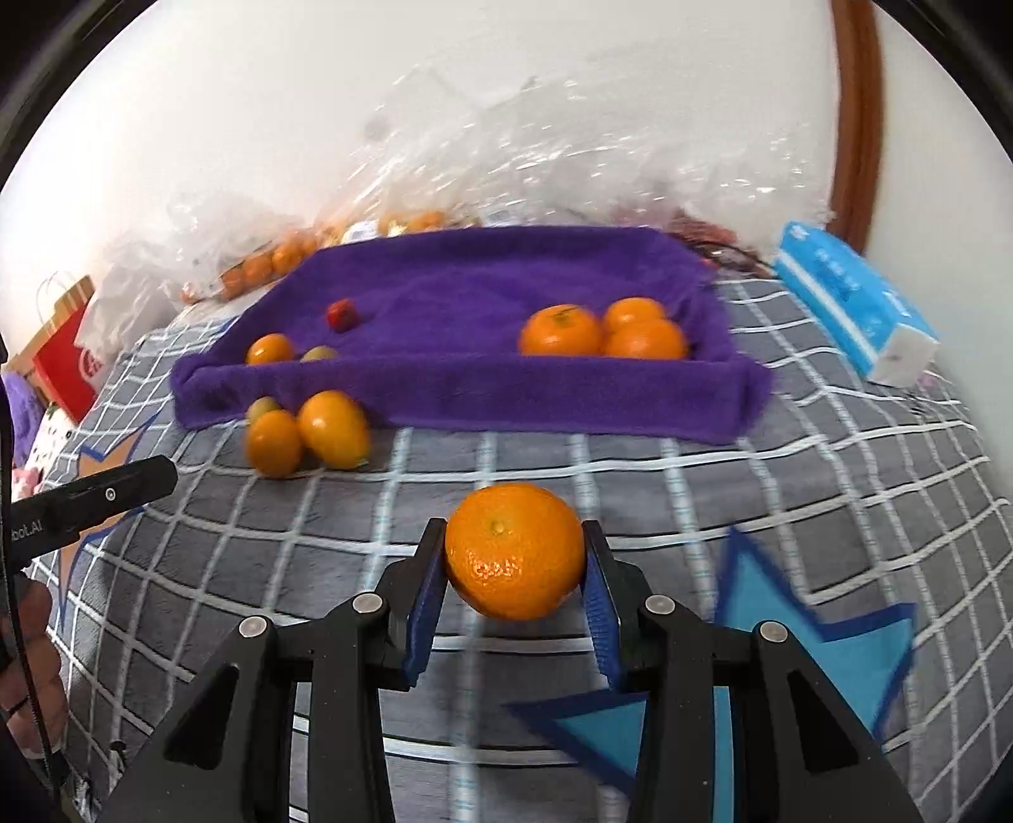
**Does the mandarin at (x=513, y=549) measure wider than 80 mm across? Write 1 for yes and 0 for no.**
0

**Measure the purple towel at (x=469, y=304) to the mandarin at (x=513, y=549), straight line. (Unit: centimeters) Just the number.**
21.9

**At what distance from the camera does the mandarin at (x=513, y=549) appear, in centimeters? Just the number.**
9.5

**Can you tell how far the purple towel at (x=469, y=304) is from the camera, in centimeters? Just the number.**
27.3

